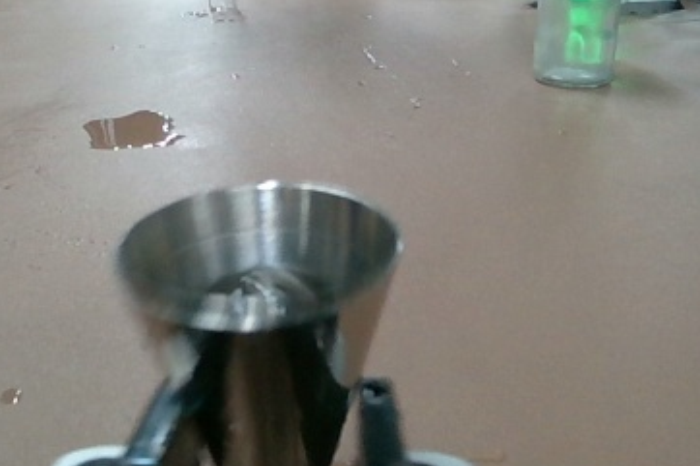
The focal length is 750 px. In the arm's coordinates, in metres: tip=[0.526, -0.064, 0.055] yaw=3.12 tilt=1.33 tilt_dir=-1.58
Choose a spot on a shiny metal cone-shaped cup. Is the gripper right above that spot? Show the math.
Shiny metal cone-shaped cup: pixel (260, 285)
Going straight down, the gripper lands at: (275, 442)
Offset right in the image ≈ 0.000 m
Offset up in the image ≈ -0.014 m (measured in the arm's xy plane; from this camera angle, the point appears above the landing spot)
Image right, in the arm's axes = (cos(yaw), sin(yaw)) = (cos(3.12), sin(3.12)) = (-1.000, 0.022)
Image up, in the arm's axes = (-sin(yaw), cos(yaw)) = (-0.022, -1.000)
Move = offset right × image right + offset up × image up = 0.000 × (-1.000, 0.022) + (-0.014) × (-0.022, -1.000) = (0.000, 0.014) m
Target = tip + move = (0.526, -0.064) + (0.000, 0.014) = (0.526, -0.050) m
Length of the move = √(0.000² + 0.014²) = 0.014 m
Lined up (within 0.02 m)? 0.014 < 0.02, so yes
